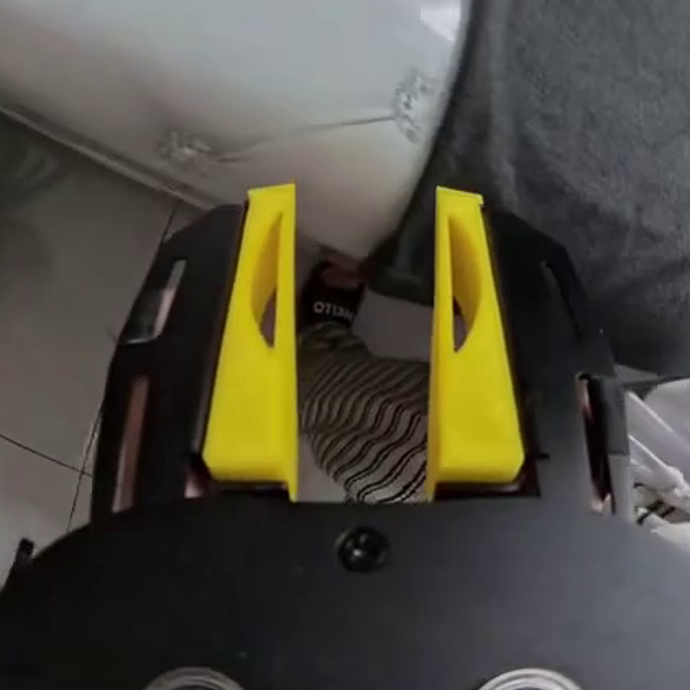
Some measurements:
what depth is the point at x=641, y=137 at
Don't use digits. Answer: nine inches
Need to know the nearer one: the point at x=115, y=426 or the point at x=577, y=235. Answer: the point at x=115, y=426
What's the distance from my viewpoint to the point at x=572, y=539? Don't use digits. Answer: two inches
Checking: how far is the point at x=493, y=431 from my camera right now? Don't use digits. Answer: three inches
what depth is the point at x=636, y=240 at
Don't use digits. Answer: ten inches
